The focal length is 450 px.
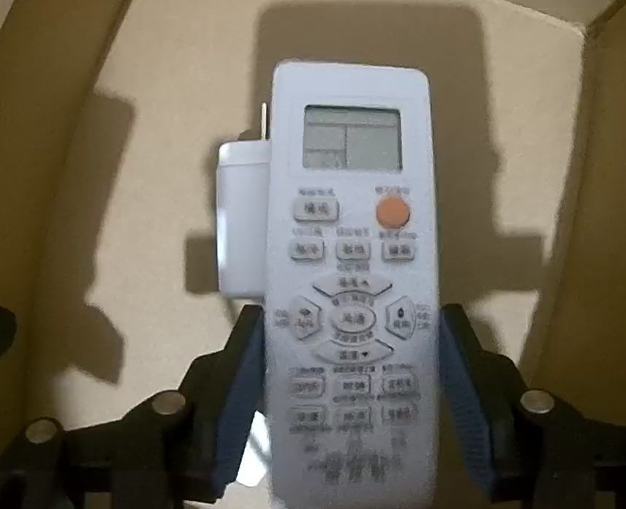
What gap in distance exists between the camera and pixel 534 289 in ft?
0.51

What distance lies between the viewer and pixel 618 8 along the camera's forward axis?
12.5 centimetres

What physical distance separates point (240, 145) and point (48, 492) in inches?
4.42

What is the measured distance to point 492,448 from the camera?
2.76 inches

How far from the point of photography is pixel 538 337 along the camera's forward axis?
154 mm

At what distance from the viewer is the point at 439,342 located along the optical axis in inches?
4.51

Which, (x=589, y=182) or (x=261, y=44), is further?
(x=261, y=44)

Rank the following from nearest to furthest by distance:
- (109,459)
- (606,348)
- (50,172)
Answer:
(109,459) < (606,348) < (50,172)

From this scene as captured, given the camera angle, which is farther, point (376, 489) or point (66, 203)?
point (66, 203)

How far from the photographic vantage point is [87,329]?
0.17 meters

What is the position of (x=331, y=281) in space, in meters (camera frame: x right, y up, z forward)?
(0.005, -0.007, 0.115)

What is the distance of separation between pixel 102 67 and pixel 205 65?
5.1 cm

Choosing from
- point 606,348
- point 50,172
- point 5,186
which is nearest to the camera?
point 606,348

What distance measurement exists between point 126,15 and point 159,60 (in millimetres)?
33

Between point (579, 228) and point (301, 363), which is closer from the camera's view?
point (301, 363)

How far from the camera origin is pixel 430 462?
0.11 metres

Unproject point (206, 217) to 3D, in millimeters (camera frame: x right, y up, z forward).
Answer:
(-40, 13, 167)

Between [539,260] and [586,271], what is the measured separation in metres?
0.02

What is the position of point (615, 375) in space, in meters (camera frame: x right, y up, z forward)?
(0.083, -0.037, 0.103)

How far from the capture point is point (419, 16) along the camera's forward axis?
158 millimetres

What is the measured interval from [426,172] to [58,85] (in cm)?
14.1

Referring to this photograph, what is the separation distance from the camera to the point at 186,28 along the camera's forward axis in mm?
168

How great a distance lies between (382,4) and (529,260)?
0.384ft
